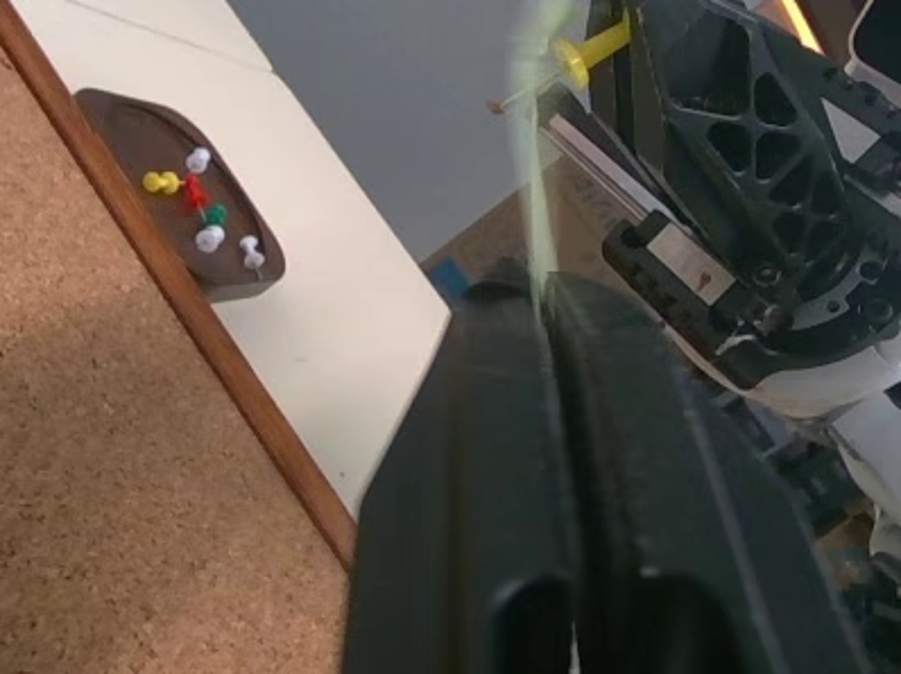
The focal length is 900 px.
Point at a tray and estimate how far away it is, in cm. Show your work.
Location: (107, 107)
Edges: (126, 95), (257, 292)
Apparent size = √((257 - 126)² + (292 - 95)²) = 237 px
True size ≈ 9.3 cm
Depth = focal length · true size / apparent size = 900 · 9.3 / 237 = 35.3 cm
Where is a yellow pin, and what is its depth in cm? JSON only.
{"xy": [591, 50], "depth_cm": 12.6}
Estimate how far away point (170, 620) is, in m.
0.191
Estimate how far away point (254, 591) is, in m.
0.220
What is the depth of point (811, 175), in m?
0.143
